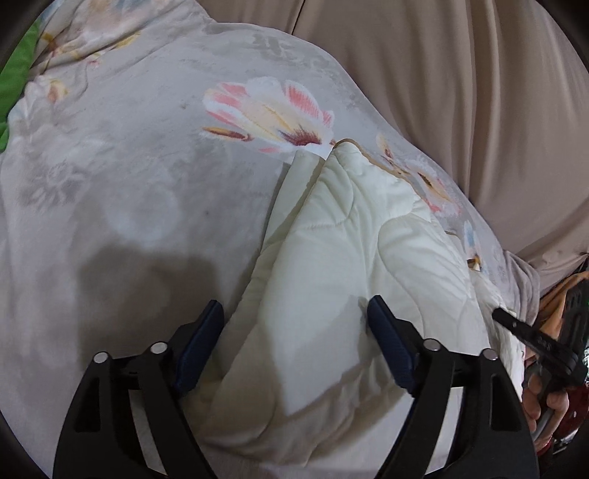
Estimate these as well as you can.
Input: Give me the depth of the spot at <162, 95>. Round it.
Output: 20 centimeters.
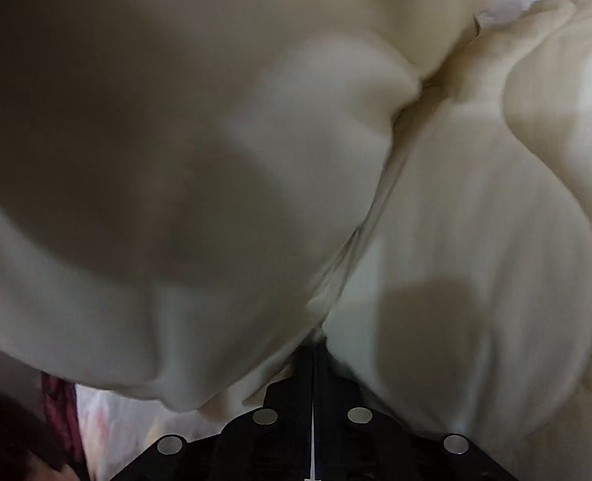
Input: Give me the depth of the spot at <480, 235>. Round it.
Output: 8 centimeters.
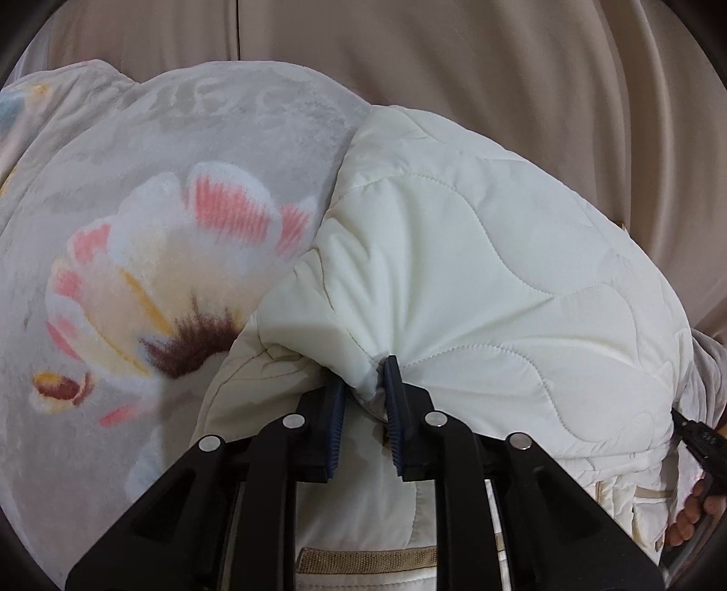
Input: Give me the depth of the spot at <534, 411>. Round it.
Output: 14 centimeters.
